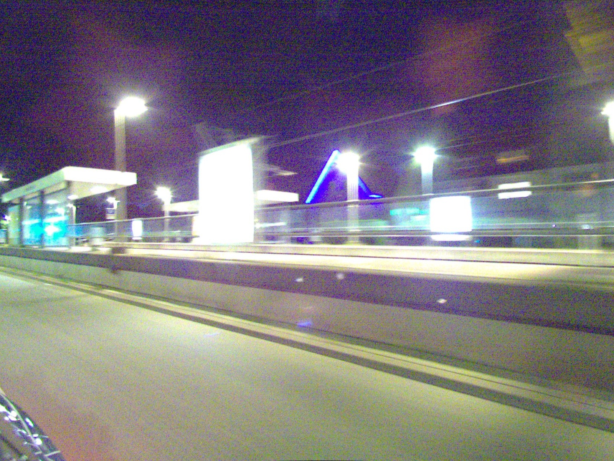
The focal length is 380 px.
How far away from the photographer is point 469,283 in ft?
12.7

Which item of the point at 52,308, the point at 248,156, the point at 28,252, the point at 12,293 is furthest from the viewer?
the point at 28,252

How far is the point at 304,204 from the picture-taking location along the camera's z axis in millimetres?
5874

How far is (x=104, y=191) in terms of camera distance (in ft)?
56.0

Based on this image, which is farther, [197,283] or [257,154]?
[197,283]

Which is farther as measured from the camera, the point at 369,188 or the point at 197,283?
the point at 369,188

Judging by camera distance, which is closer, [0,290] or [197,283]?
[197,283]

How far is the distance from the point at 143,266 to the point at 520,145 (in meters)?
32.9

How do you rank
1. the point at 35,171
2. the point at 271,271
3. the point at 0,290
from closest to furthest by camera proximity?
1. the point at 271,271
2. the point at 0,290
3. the point at 35,171

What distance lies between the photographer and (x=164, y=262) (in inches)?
336

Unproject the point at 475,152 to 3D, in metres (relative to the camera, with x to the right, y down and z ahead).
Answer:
(15.41, -6.90, 34.23)

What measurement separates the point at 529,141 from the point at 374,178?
1769 cm

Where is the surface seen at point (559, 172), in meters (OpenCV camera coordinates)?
(19.75, -4.40, 29.00)

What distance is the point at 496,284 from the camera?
373 cm

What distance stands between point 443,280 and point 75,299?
9267 mm

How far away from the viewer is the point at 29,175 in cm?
7805

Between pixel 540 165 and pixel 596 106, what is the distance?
102ft

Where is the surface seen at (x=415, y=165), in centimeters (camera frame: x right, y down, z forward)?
(1150, -668, 3988)

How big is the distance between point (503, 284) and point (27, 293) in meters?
11.9

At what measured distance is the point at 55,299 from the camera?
9754 mm

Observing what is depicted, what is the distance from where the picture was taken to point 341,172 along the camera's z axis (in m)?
46.5

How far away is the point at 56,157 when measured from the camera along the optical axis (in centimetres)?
7316

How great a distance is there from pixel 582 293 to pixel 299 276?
3478 mm
